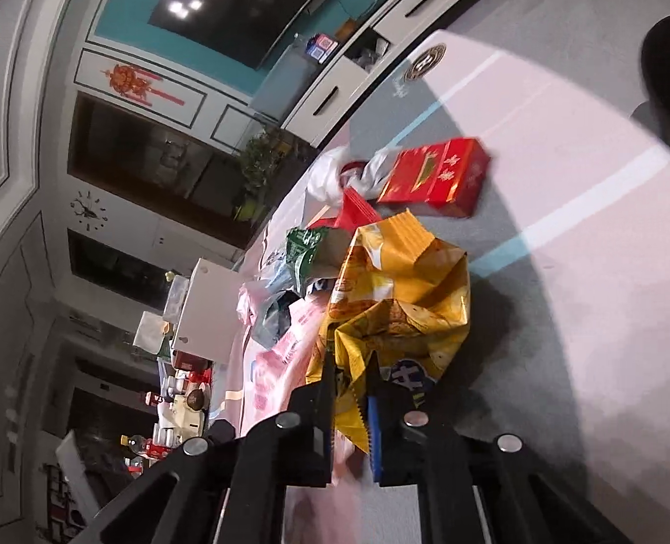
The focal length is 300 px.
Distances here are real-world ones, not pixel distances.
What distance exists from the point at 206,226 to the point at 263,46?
1.809 m

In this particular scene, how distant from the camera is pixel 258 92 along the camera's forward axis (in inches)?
62.55

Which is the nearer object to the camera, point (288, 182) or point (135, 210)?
point (288, 182)

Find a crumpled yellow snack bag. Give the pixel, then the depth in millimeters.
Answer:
(402, 289), 146 millimeters

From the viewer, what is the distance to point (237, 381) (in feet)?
1.555

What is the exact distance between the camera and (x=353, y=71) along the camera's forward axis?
1.451 meters

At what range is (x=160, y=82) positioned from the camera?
158.3 cm

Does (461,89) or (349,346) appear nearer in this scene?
(349,346)

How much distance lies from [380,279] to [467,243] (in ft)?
0.283

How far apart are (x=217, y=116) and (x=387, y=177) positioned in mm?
2109

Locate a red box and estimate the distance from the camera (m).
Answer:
(436, 178), 0.212 m

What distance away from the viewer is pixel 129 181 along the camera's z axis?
2393 mm

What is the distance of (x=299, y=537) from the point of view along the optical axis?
21.3cm

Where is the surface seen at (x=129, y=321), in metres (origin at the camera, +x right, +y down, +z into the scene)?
(-2.507, 0.565, 3.035)

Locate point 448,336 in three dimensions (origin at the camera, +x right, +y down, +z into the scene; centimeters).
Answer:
(5.3, 3.0, 13.3)

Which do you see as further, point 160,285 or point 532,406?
point 160,285

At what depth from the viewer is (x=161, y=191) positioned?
2602 millimetres

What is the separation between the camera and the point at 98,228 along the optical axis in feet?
8.143

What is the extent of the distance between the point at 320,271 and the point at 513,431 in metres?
0.164
